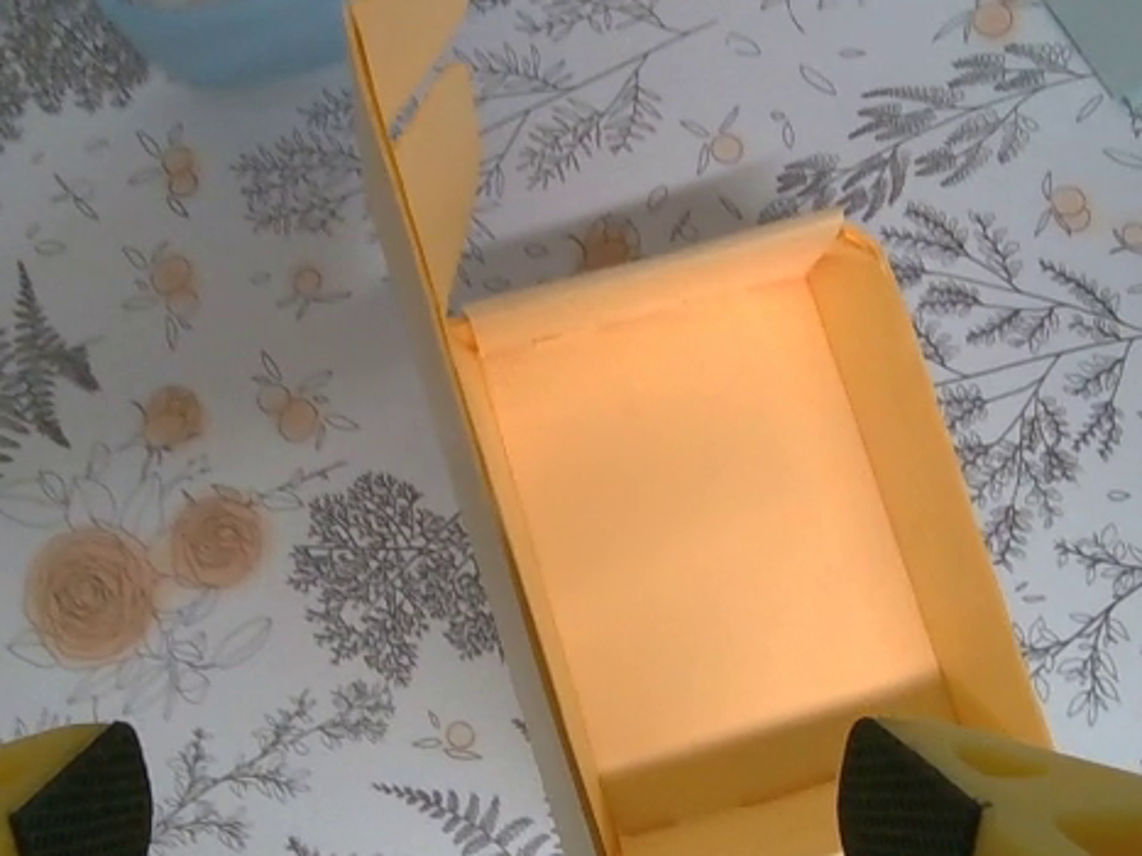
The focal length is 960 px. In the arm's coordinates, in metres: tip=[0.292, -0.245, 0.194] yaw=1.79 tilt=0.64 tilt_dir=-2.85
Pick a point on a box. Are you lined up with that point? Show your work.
Box: at (710, 539)
Where the gripper would land if lowered straight down: (522, 654)
Error right in the picture ≈ 0.054 m
Error up in the picture ≈ 0.030 m
Picture right, in the arm's axes = (cos(yaw), sin(yaw)) = (cos(1.79), sin(1.79)) = (-0.217, 0.976)
Picture up, in the arm's axes = (-sin(yaw), cos(yaw)) = (-0.976, -0.217)
Move = error right × picture right + error up × picture up = 0.054 × (-0.217, 0.976) + 0.030 × (-0.976, -0.217) = (-0.041, 0.046) m
Target = tip + move = (0.292, -0.245) + (-0.041, 0.046) = (0.251, -0.199) m
Length of the move = √((-0.041)² + 0.046²) = 0.062 m
Lined up (within 0.02 m)? 0.062 ≥ 0.02, so no
